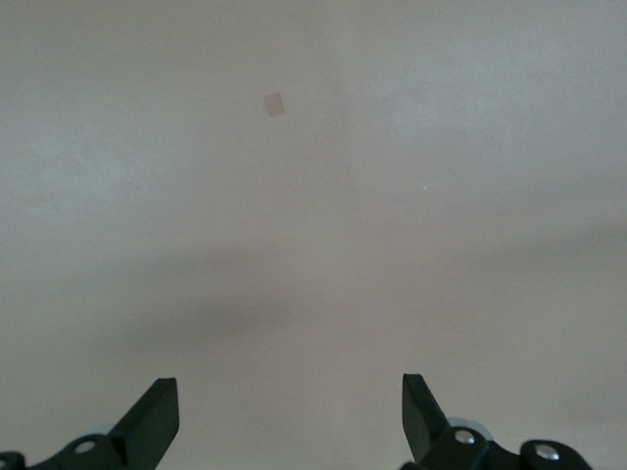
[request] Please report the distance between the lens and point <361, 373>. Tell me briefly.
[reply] The depth is 0.61 metres.
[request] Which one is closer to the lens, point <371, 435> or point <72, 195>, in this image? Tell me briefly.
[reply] point <72, 195>
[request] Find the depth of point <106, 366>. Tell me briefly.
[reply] Maybe 0.61 metres.
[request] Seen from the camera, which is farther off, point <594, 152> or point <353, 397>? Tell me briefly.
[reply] It's point <353, 397>.
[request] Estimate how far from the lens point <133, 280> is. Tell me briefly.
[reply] Looks like 0.58 metres.
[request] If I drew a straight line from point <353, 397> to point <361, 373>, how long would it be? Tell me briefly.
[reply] Just about 0.04 metres.
